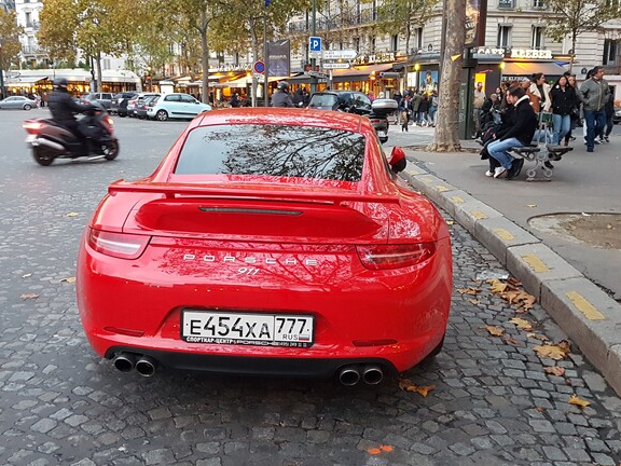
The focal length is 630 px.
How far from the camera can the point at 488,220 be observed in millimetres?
7073

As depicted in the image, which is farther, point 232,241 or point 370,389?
point 370,389

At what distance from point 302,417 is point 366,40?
51.0 meters

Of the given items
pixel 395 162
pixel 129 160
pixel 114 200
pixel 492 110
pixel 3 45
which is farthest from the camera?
pixel 3 45

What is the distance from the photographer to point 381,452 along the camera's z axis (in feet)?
9.06

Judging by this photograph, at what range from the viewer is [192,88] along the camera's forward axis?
6922 cm

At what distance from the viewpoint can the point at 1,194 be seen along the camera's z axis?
9.66 metres

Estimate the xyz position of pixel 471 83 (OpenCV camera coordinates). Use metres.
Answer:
(4.60, -4.26, 17.94)

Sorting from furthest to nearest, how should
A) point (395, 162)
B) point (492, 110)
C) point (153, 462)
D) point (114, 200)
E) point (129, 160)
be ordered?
point (492, 110), point (129, 160), point (395, 162), point (114, 200), point (153, 462)

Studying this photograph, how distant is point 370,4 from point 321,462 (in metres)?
51.2

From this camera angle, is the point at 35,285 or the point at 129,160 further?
the point at 129,160

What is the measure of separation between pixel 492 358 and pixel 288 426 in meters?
1.51

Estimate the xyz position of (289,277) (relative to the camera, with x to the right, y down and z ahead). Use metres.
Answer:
(-0.09, 0.20, 2.76)

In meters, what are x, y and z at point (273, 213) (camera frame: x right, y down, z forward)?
(-0.17, -0.09, 2.83)

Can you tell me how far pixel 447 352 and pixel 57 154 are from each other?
11.5m

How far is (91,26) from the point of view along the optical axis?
198 feet

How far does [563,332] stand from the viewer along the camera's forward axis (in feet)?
14.0

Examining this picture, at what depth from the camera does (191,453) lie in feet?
8.91

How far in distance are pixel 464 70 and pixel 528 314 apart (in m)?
14.5

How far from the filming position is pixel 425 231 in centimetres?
306

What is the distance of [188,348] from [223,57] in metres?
70.9

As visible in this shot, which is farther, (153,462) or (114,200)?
(114,200)

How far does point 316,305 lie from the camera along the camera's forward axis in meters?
2.76
